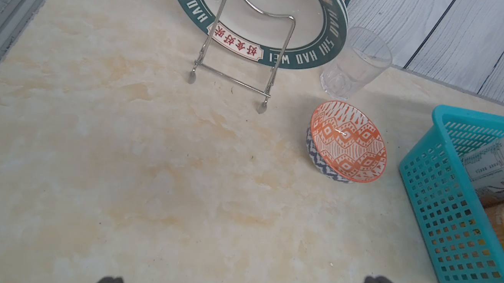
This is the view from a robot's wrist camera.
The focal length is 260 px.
**How far should you strafe to line up with the cup seen at (356, 66)? Answer in a sentence.**
Relative to the jaws, the side-to-side position of the cup seen at (356, 66) is 7.1 inches to the right.

**In the direction the gripper is pointing, how far off is the cup seen at (356, 66)? Answer in a sentence.**
In the pointing direction, the distance still to close between the jaws and the cup seen at (356, 66) is 12.9 inches.

